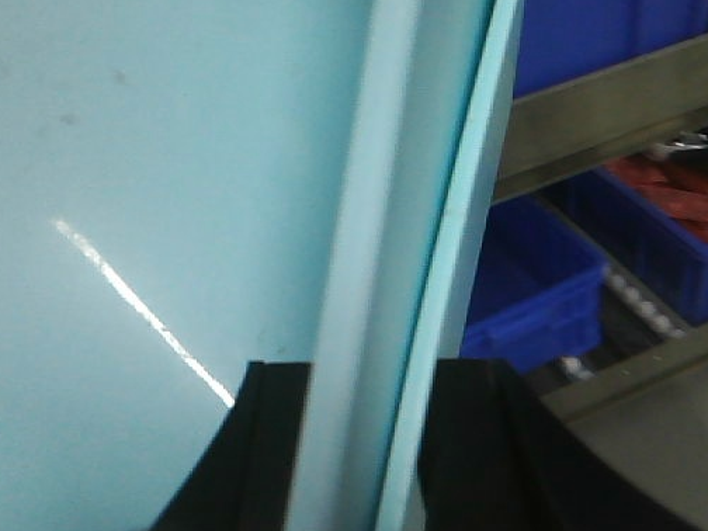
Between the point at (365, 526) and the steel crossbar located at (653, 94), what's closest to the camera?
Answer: point at (365, 526)
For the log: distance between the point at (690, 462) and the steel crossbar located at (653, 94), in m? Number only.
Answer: 0.85
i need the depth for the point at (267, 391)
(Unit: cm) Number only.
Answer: 10
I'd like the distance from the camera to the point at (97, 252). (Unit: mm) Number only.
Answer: 214
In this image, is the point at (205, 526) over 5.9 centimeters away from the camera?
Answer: yes
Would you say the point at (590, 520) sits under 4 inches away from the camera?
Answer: yes
